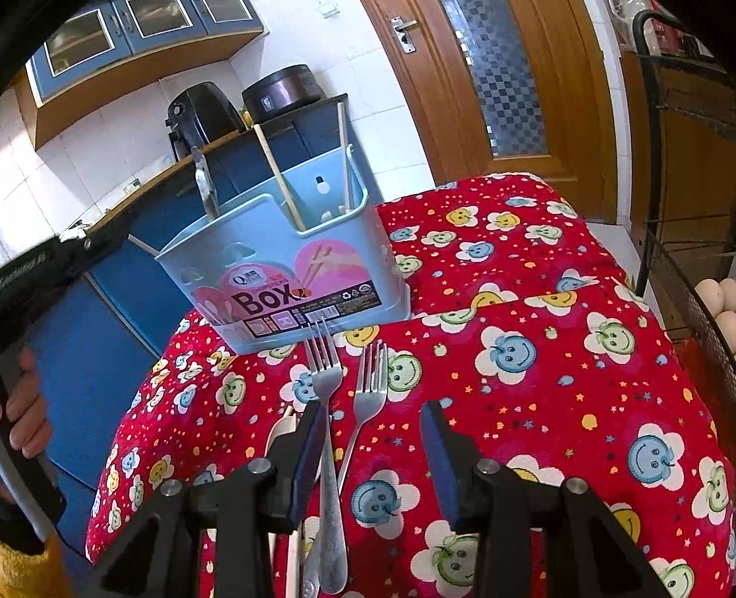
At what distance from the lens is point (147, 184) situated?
1.764ft

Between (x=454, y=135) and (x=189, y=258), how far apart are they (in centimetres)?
124.4

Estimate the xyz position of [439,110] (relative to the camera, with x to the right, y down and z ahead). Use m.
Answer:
(0.289, -0.797, 1.081)

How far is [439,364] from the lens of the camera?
18.7 centimetres

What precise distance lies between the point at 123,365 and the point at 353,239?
0.640 m

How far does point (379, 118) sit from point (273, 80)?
1.664 feet

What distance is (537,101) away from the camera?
2.918 feet

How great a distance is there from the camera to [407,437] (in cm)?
16.2

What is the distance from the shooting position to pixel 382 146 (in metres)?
1.324

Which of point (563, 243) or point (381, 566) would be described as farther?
point (563, 243)

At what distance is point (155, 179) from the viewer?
0.554 metres

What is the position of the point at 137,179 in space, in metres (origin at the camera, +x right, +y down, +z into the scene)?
(-0.867, -0.480, 0.853)

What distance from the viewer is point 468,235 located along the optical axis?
1.029 feet

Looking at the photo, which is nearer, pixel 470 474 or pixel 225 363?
pixel 470 474

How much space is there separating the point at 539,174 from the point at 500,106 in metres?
0.339

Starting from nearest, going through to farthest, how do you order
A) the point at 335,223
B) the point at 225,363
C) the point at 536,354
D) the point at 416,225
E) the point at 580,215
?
1. the point at 536,354
2. the point at 335,223
3. the point at 225,363
4. the point at 416,225
5. the point at 580,215

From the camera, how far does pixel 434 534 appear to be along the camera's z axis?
0.361ft

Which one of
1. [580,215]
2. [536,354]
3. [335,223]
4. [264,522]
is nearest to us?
[264,522]

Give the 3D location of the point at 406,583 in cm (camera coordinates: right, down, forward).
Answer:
(1.8, 13.2, 9.6)

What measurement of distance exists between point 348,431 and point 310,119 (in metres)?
1.185

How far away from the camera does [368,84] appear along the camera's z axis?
3.669 feet

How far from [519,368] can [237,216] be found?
203 mm

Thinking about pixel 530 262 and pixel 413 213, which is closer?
pixel 530 262
